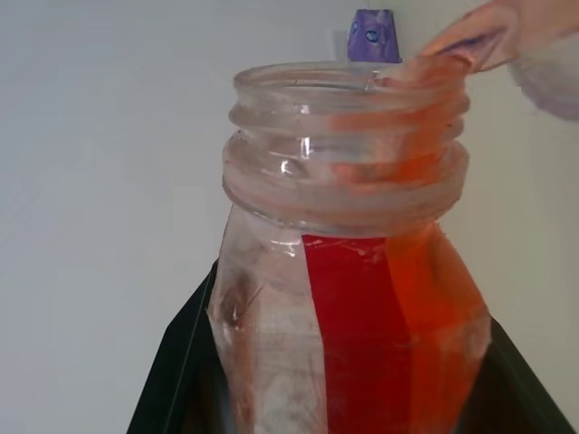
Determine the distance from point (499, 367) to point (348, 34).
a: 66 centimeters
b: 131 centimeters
a: 66 centimeters
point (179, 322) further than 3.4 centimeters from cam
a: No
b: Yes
b: Yes
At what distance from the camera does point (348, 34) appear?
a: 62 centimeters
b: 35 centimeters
a: 62 centimeters
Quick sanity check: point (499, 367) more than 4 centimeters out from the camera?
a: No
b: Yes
b: Yes
